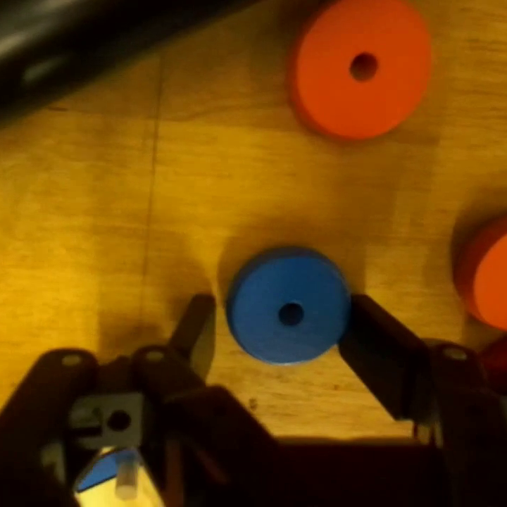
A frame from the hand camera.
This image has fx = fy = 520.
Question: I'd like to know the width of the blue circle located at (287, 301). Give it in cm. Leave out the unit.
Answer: 3.6

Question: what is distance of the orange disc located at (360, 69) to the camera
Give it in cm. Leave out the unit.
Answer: 13.5

